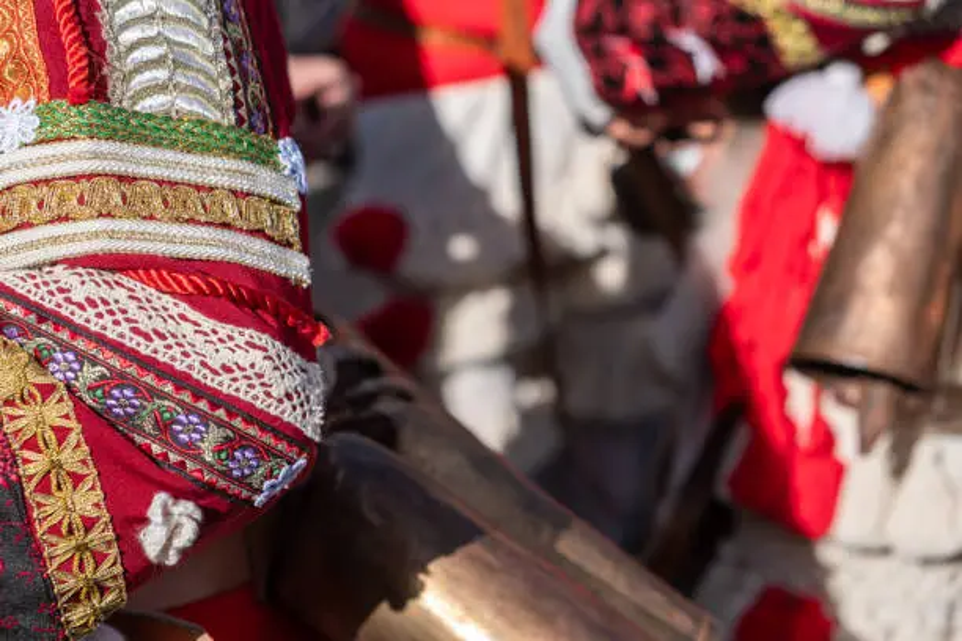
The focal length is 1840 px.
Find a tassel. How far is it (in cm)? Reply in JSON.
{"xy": [826, 110], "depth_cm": 115.1}
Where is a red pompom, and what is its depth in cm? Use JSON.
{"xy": [400, 330], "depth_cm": 160.7}
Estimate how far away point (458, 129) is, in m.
1.565
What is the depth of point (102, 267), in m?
0.780
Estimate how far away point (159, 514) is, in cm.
76.5
